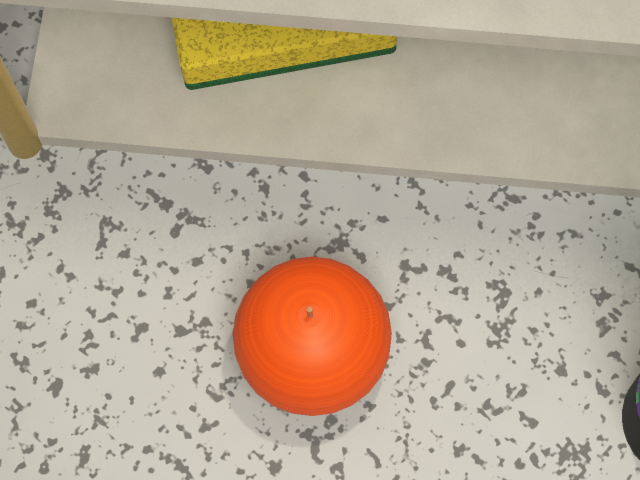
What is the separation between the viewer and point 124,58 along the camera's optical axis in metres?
0.789

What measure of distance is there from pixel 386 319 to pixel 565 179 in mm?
129

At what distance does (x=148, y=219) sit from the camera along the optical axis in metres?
0.771

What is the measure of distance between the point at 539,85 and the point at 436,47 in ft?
0.186

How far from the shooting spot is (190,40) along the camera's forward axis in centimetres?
76.0

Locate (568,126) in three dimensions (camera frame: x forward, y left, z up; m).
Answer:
(0.770, -0.126, 0.058)

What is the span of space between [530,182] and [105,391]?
9.30 inches

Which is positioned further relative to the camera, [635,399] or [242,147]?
[242,147]

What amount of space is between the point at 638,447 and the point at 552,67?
201 mm

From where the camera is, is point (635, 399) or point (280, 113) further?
point (280, 113)

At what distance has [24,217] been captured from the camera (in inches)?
30.43

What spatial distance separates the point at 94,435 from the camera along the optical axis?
735 mm

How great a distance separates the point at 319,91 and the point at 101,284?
14.9 centimetres

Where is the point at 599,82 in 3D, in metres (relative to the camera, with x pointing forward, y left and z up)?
(0.778, -0.144, 0.081)

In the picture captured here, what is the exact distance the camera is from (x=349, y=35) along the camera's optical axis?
760mm

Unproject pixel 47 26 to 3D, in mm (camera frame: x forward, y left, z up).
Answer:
(796, 143, 112)

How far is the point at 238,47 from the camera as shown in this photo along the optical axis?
758mm

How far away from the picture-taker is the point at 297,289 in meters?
0.687

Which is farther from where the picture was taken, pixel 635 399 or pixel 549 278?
pixel 549 278

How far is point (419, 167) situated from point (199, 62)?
122mm

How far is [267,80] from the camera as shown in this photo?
0.783 metres
